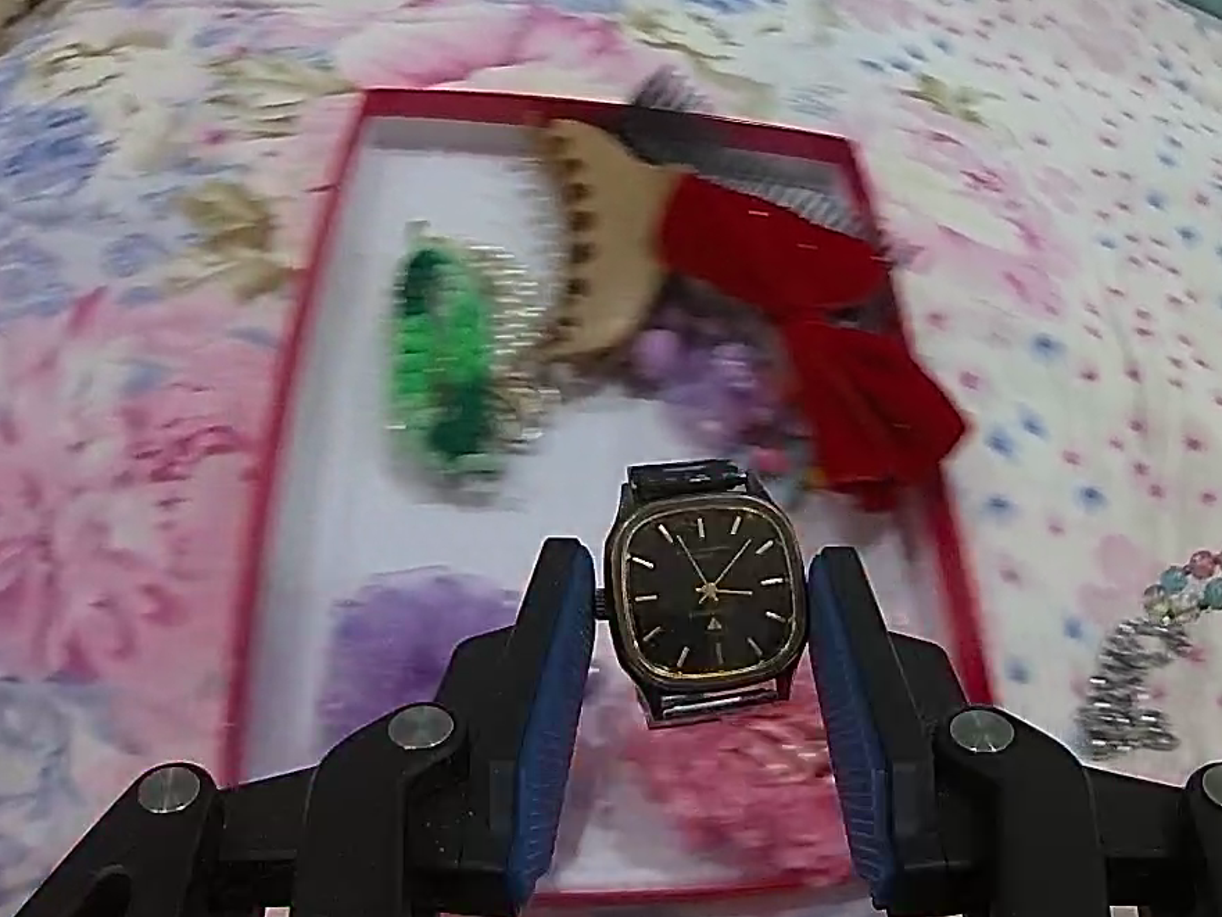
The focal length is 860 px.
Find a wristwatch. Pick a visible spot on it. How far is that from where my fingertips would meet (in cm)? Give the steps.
Where the fingertips would meet: at (696, 570), depth ~ 13.1 cm
Wristwatch: at (703, 561), depth ~ 12.2 cm
Ahead = object depth - fingertip depth = 12.2 - 13.1 = -0.9 cm
Right of the fingertips ~ 0.1 cm
Down from the fingertips ~ -0.4 cm
Total distance = sqrt(ahead**2 + right**2 + down**2) = sqrt((-0.9)**2 + 0.1**2 + (-0.4)**2) = 1.0 cm
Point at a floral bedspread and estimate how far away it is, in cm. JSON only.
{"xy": [1196, 310], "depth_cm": 40.8}
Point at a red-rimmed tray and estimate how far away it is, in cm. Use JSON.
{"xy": [348, 516], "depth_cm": 24.3}
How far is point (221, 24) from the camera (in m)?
0.36
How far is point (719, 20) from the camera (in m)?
0.44
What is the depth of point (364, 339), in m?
0.28
